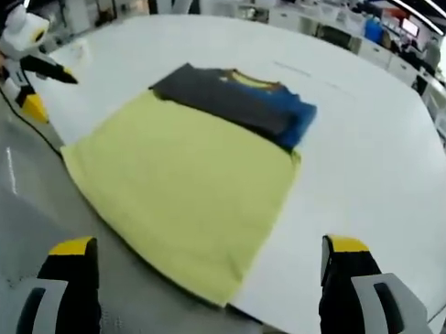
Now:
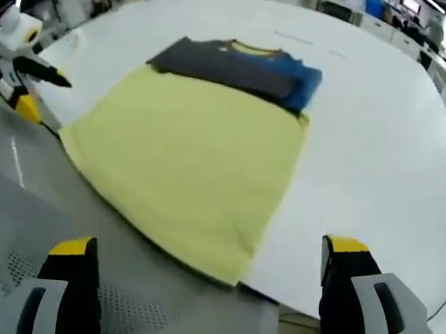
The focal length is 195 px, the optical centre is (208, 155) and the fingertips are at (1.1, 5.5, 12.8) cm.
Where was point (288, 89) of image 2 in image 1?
[283, 125]
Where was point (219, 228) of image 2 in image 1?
[211, 255]
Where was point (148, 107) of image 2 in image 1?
[150, 135]
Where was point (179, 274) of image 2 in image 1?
[173, 293]
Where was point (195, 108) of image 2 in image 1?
[194, 140]
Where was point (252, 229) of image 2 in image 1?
[241, 257]
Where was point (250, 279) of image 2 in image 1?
[238, 301]
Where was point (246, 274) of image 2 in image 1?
[235, 296]
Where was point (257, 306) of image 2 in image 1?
[243, 325]
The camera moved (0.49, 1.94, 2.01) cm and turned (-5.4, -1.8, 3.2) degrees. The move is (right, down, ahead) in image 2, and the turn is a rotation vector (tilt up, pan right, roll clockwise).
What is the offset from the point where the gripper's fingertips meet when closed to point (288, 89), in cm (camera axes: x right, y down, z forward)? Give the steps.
Match in image 1: (283, 125)
Lens distortion: too large to triangulate
Depth by eye ≈ 29.2 cm
Right of the camera ≈ 13.3 cm
Down from the camera ≈ -11.0 cm
Offset = (right, down, depth) - fingertips = (13.3, -11.0, 29.2) - (1.1, 5.5, 12.8) = (12.2, -16.5, 16.4) cm
Between the fingers? no
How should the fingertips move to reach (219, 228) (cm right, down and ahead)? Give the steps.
Match in image 1: (211, 255)
Lens distortion: too large to triangulate
Depth by eye ≈ 18.4 cm
Right of the camera ≈ 1.1 cm
Down from the camera ≈ 7.3 cm
Offset = (right, down, depth) - fingertips = (1.1, 7.3, 18.4) - (1.1, 5.5, 12.8) = (0.0, 1.8, 5.6) cm
Between the fingers? no
